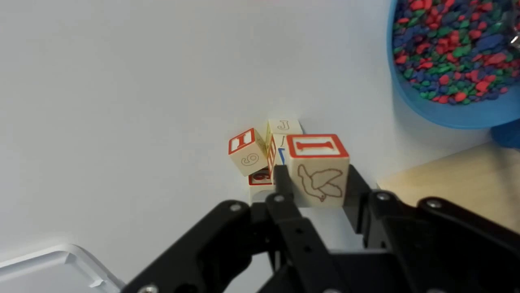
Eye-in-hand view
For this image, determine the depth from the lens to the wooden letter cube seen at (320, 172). 15.3 cm from the camera.
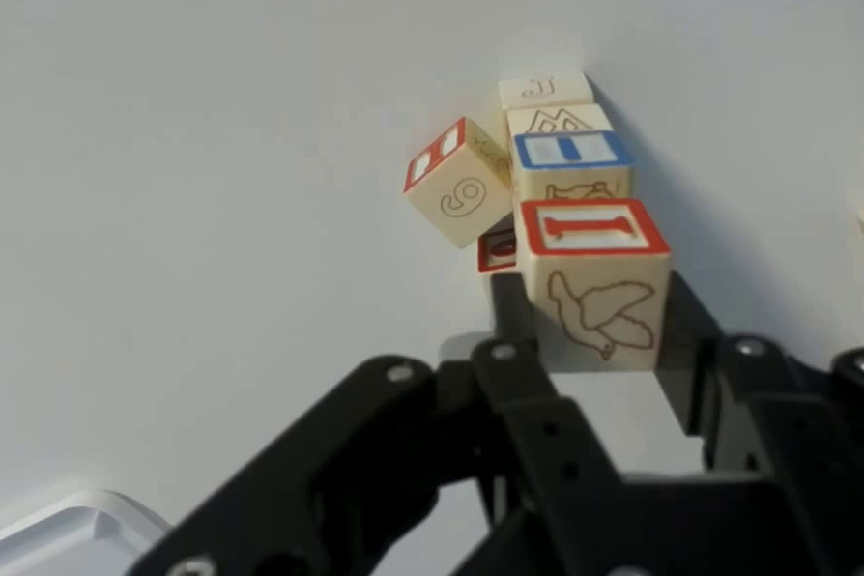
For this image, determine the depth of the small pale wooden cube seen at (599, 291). 15.4 cm from the camera.
